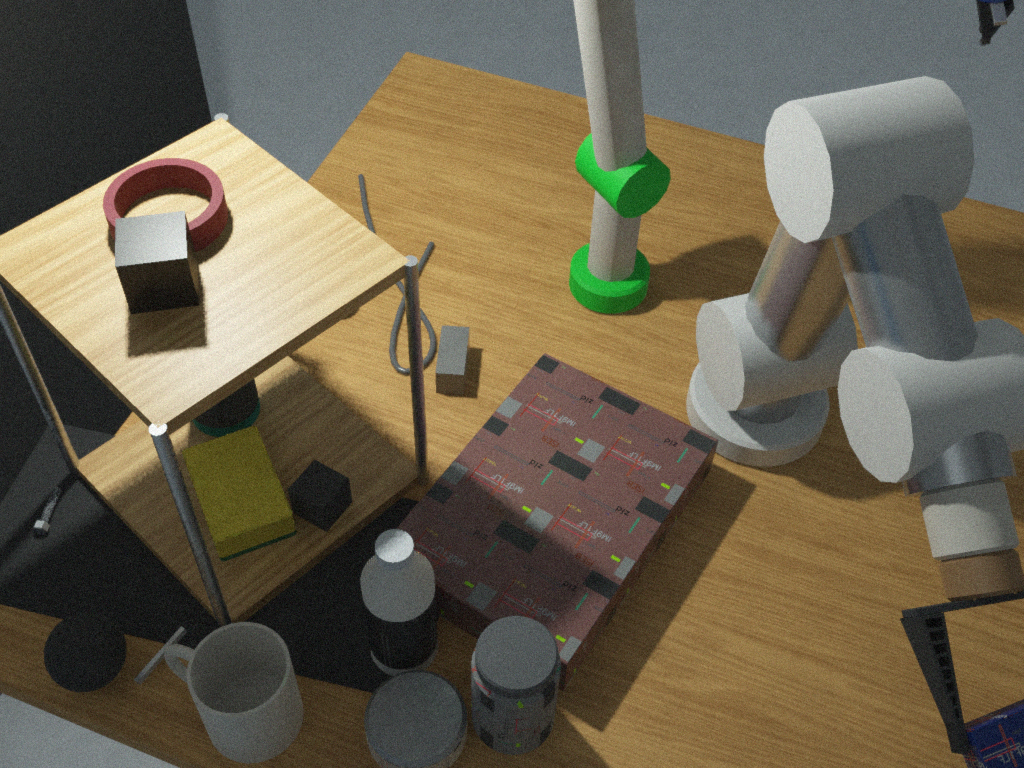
Query: Using depth, how far is the box near x=557, y=507 from the block near x=320, y=495 in millimetres? Tell me briefly.
Result: Roughly 218 mm in a straight line.
Query: What width must the gripper clear to close on the bottle near x=400, y=605 in millimetres? Tell me briefly.
Result: Around 57 mm, I'd say.
Query: Would you say the block near x=320, y=495 is wider than 27 mm? (Y/N)
Result: Y
Query: What's the actual width across the box near x=557, y=507 in millimetres? Tell me briefly.
Result: 204 mm, roughly.
Query: Which is further off, the block near x=320, y=495 or the bottle near x=400, y=605? Tell me briefly.
Result: Looks like the block.
Query: Can you estimate how far the bottle near x=400, y=605 is from the can near x=416, y=721 in millimetres? Tell me briefly.
Result: Just about 107 mm.
